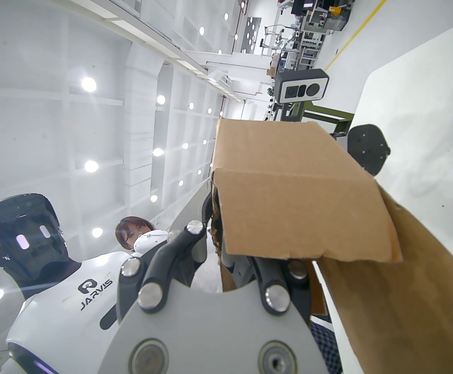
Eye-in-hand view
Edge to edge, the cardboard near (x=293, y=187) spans 7.6 centimetres.
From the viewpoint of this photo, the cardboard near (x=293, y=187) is 7.8 centimetres away.
